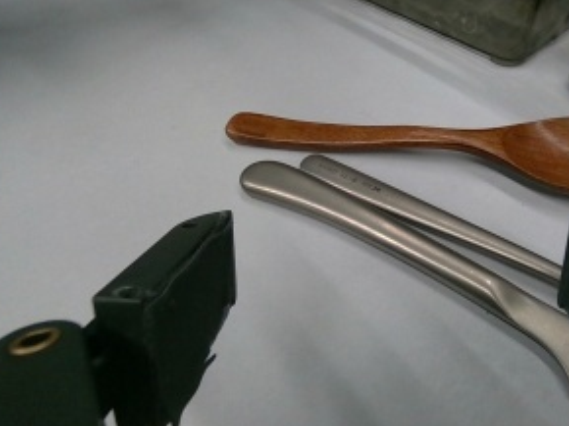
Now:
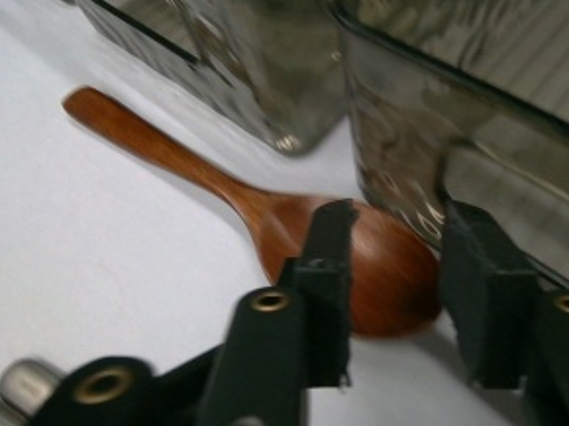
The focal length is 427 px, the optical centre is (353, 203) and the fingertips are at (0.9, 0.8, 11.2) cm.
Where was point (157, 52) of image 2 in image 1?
out of view
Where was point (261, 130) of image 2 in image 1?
[485, 40]
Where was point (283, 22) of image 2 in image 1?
out of view
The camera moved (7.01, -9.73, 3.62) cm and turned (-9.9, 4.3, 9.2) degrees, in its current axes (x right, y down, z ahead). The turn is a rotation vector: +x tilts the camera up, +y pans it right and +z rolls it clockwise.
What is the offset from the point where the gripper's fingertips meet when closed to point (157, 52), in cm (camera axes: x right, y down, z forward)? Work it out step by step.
Match in image 1: out of view, so can't triangulate
Estimated depth ≈ 17.2 cm
Right of the camera = (x − centre x) × depth ÷ focal length = (157 − 353) × 17.2 ÷ 427 = -7.9 cm
Down from the camera = (y − centre y) × depth ÷ focal length = (52 − 203) × 17.2 ÷ 427 = -6.1 cm
Offset = (right, down, depth) − fingertips = (-7.9, -6.1, 17.2) − (0.9, 0.8, 11.2) = (-8.8, -6.9, 6.0) cm
Is that point where the fingertips would close? no
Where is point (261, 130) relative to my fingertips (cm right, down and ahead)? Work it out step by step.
Match in image 1: (485, 40)
Lens distortion: small
With the camera's turn undone = (485, 40) rotated by (9.9, -4.3, -9.2) degrees = (425, -66)
Parallax in y = -66 − 130 = -196 px
Pixels from centre = -66 − 203 = -269 px
Depth = (focal length × move down − pixels from centre × move ahead) ÷ parallax = (427 × (-9.73) − (-269) × 3.62) ÷ (-196) = (-4154.71 − (-973.78)) ÷ (-196) = -3180.93 ÷ (-196) = 16.2 cm
Right of the camera = (x − centre x) × depth ÷ focal length = (261 − 353) × 16.2 ÷ 427 = -3.5 cm
Down from the camera = (y − centre y) × depth ÷ focal length = (130 − 203) × 16.2 ÷ 427 = -2.8 cm
Offset = (right, down, depth) − fingertips = (-3.5, -2.8, 16.2) − (0.9, 0.8, 11.2) = (-4.4, -3.6, 5.0) cm
Is that point where the fingertips would close? no
